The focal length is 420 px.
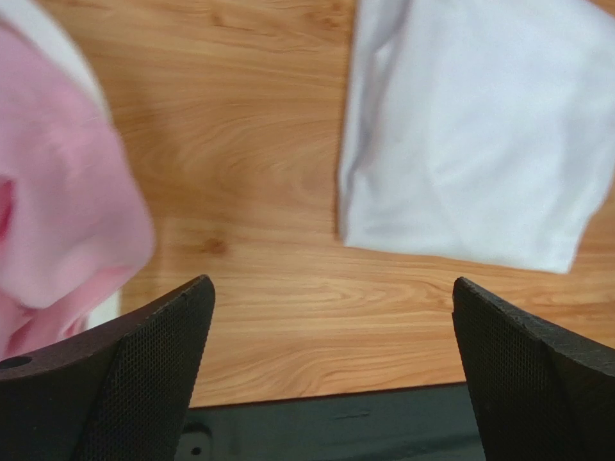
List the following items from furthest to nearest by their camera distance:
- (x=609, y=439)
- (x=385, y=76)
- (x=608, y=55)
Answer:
(x=608, y=55) → (x=385, y=76) → (x=609, y=439)

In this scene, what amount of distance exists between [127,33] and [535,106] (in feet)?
0.931

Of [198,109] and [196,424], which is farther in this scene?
[196,424]

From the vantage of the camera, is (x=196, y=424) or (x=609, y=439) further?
(x=196, y=424)

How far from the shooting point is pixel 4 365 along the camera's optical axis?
0.079 meters

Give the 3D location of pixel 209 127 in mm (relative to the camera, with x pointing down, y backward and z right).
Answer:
(-65, -266, -61)

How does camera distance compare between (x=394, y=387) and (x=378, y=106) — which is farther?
(x=394, y=387)

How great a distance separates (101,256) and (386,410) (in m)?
0.267

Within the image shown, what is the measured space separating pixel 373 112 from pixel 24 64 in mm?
200

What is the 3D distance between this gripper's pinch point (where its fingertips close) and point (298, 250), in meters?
0.148

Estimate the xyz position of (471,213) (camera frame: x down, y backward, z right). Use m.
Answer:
(-0.013, -0.320, 0.129)

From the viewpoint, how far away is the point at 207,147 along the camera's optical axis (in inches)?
10.55

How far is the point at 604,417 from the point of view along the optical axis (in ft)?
0.204

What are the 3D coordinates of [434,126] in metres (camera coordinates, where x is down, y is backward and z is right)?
(-0.075, -0.293, 0.091)

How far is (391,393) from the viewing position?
1.109ft

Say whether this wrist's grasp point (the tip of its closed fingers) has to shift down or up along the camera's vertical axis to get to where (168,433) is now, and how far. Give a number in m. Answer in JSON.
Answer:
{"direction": "down", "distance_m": 0.034}

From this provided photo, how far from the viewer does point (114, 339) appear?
0.091 meters

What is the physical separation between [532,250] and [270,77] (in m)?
0.251

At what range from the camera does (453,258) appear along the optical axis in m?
0.332

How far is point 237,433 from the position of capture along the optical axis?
0.305 metres

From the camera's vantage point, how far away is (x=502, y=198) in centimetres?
32.2

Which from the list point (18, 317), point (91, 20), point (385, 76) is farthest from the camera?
point (385, 76)

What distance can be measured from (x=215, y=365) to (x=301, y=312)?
70mm

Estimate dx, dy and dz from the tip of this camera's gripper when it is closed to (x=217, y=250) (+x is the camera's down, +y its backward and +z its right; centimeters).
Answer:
(-0.7, -13.2, -6.8)

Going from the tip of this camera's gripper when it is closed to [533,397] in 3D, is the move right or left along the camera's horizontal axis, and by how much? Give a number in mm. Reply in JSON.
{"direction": "right", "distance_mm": 39}

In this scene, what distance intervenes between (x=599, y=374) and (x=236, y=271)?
0.242m

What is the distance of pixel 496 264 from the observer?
0.345m
